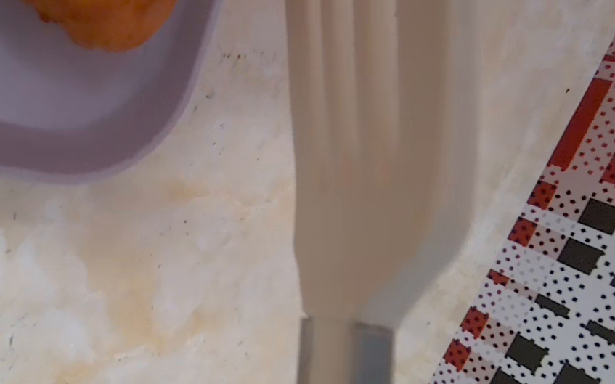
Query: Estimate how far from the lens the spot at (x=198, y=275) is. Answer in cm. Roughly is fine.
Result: The depth is 18 centimetres.
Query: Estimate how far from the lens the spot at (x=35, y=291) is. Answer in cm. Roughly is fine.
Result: The depth is 13 centimetres.
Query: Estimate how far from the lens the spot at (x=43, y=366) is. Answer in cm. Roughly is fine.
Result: The depth is 15 centimetres.
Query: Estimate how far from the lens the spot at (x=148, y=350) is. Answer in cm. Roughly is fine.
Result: The depth is 18 centimetres.
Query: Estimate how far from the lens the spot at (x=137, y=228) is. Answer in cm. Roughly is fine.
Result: The depth is 15 centimetres.
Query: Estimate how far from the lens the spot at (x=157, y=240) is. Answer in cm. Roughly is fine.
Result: The depth is 16 centimetres.
